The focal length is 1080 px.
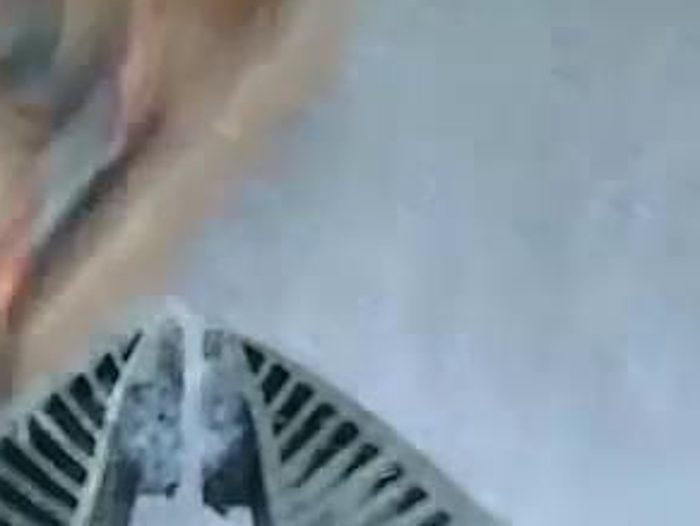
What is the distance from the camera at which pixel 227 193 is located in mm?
274

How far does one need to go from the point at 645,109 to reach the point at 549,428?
0.406ft

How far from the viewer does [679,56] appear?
1.154 ft

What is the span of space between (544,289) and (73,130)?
0.123 metres

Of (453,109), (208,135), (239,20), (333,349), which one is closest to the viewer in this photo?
(208,135)

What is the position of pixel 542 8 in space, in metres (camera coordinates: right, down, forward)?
(0.063, -0.083, 0.354)

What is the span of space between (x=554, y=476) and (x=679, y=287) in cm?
7.2

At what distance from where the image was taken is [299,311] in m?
0.256

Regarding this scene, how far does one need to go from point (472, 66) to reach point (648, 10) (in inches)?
3.01

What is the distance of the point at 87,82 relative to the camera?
285mm

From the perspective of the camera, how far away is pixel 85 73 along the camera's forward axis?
0.286 metres

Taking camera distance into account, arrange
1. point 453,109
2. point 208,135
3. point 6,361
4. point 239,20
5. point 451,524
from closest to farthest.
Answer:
point 451,524, point 6,361, point 208,135, point 239,20, point 453,109

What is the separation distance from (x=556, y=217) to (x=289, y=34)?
89 mm

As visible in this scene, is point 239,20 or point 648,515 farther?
point 239,20

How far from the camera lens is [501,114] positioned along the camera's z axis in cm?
31.6

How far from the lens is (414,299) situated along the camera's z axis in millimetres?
266

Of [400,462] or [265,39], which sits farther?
[265,39]

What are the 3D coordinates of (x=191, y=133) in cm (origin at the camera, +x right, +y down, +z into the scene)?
(-3.2, -2.6, 21.5)

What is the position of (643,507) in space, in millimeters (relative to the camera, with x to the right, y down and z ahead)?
(62, 51, 243)

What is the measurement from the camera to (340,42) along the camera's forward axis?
322 millimetres

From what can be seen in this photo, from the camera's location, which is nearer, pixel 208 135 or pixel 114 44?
pixel 208 135

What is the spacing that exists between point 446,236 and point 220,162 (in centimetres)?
6.4

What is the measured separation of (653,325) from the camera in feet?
0.907
